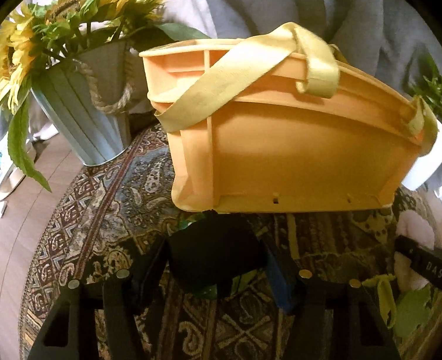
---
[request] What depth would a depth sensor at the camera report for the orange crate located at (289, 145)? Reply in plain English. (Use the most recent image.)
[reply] It's 12.5 cm away.
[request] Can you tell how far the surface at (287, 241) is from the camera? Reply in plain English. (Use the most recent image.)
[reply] Maybe 15.2 cm.
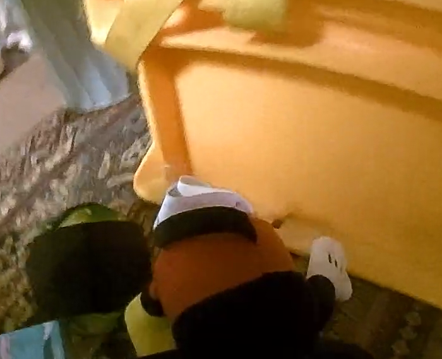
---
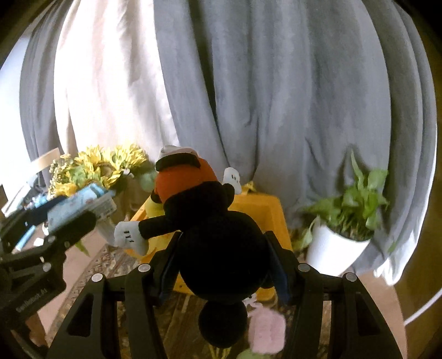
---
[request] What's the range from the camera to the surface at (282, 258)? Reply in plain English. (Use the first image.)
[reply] The surface at (282, 258) sits about 8.1 cm away.
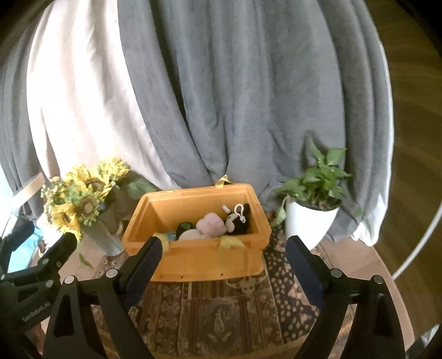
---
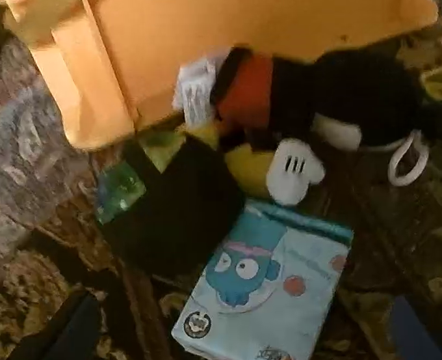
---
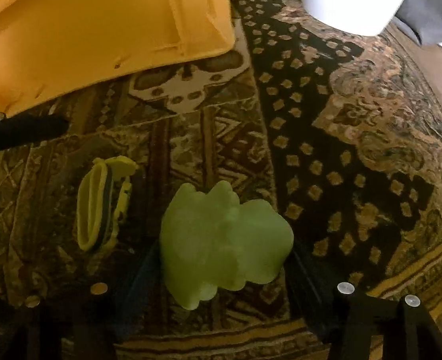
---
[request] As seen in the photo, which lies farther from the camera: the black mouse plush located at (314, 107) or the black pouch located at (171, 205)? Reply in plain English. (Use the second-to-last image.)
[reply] The black mouse plush is the more distant one.
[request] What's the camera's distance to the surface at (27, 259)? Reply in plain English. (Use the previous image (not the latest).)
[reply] I'd say 20.1 cm.
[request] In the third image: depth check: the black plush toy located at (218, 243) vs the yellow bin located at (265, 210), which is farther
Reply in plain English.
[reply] The yellow bin is further away.
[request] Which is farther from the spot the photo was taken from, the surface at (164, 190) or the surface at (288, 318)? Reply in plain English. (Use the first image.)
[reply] My answer is the surface at (164, 190).
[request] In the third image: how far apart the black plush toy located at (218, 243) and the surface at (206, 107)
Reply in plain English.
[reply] ~29.6 cm
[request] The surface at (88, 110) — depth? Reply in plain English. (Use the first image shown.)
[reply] Maybe 15.8 cm.
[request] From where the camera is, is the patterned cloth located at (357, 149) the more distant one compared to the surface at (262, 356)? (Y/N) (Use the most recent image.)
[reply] Y
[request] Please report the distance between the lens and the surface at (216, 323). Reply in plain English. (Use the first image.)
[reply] Its depth is about 10.3 cm.
